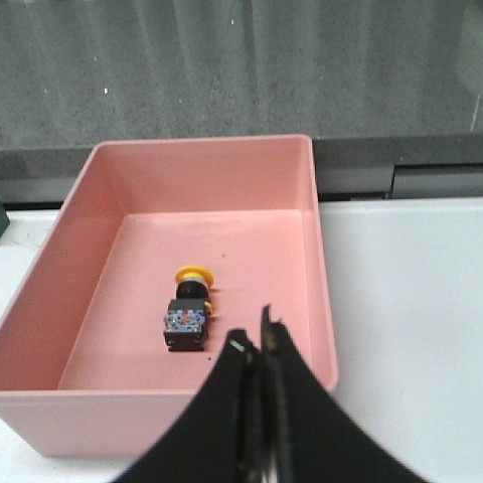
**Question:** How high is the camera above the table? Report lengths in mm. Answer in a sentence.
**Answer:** The camera is 378 mm above the table.

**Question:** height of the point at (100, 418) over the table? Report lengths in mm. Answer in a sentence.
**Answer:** Measured up from the table, the point at (100, 418) is at 69 mm.

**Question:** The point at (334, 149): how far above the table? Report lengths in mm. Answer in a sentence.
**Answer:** The point at (334, 149) is 73 mm above the table.

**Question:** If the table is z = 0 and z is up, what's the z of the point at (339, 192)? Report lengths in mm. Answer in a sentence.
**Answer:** Relative to the table, the height of the point at (339, 192) is 0 mm.

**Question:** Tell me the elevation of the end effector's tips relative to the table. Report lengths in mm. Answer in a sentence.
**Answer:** The tool tip's height over the table is 278 mm.

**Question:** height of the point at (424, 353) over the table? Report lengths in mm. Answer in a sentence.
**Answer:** Relative to the table, the height of the point at (424, 353) is 0 mm.

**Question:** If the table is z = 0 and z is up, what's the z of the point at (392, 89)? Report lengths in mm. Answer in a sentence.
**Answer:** The point at (392, 89) is 91 mm above the table.

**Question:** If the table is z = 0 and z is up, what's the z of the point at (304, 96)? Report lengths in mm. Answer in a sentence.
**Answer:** Measured up from the table, the point at (304, 96) is at 92 mm.

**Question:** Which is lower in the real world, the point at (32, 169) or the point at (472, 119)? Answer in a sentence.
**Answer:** Of the point at (32, 169) and the point at (472, 119), the point at (32, 169) is lower.

